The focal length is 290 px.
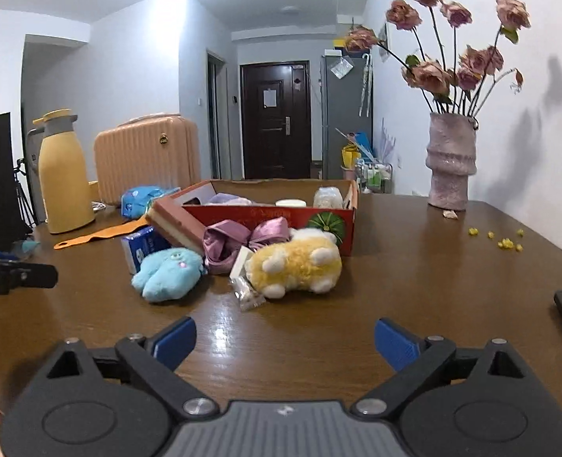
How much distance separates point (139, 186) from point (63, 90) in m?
3.609

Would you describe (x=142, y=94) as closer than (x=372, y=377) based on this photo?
No

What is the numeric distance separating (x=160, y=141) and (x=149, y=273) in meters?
0.486

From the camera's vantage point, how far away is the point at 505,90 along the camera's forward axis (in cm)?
56.8

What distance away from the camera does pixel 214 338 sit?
0.816ft

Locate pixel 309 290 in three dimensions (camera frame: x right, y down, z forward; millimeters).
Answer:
(30, 65, 306)

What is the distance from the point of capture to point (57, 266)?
1.329 ft

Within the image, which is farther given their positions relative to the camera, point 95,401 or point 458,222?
point 458,222

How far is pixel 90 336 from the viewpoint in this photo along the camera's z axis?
9.43 inches

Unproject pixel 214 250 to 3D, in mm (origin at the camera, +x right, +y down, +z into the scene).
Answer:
(-85, 27, 366)

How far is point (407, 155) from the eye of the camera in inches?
66.76

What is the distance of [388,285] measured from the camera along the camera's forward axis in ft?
1.068

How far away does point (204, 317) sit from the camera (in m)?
0.280

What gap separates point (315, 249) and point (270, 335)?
0.101 meters

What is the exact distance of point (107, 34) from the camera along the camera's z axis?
2435 mm

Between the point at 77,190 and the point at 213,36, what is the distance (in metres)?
3.722

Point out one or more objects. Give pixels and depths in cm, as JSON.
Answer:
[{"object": "purple satin scrunchie", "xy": [242, 238], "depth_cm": 37.7}, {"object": "orange cardboard box", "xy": [240, 215], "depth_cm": 40.8}, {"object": "blue plush toy", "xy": [167, 272], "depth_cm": 30.6}, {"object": "yellow plush toy", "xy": [297, 266], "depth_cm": 29.8}]

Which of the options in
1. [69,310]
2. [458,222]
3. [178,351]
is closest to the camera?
[178,351]
